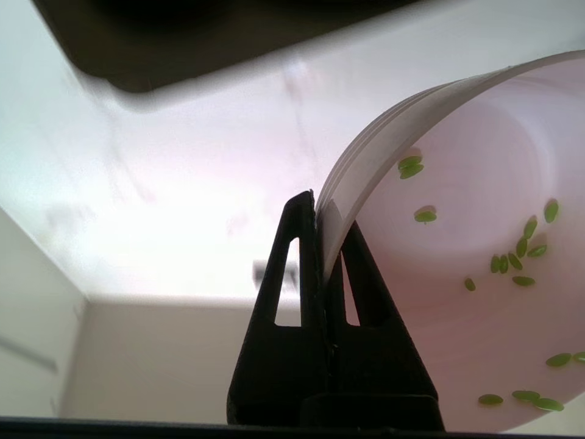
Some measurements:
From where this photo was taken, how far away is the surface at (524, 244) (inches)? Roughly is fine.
roughly 7in
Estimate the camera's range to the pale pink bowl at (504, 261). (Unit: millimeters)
roughly 182mm
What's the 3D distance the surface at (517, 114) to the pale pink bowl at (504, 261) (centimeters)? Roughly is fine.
roughly 7cm
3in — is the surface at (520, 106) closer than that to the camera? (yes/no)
no
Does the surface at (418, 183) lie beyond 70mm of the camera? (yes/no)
yes
